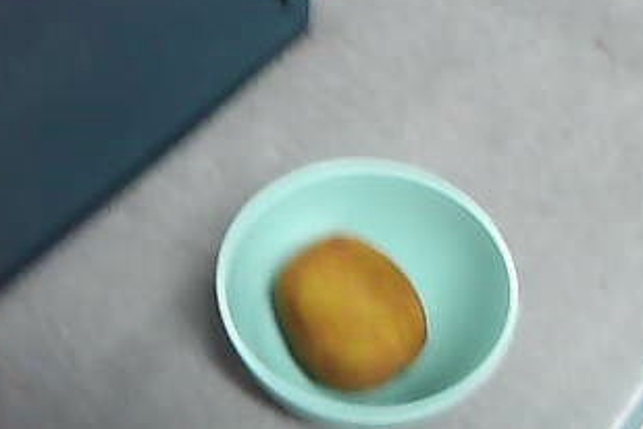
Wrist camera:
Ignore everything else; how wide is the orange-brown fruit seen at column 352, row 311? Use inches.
Somewhere near 2.3 inches.

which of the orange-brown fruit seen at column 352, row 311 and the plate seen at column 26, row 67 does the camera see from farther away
The plate is the farther one.

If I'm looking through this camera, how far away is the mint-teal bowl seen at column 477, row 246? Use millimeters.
That's 417 millimeters.

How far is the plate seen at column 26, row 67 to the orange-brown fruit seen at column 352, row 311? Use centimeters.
Around 22.5 centimeters.

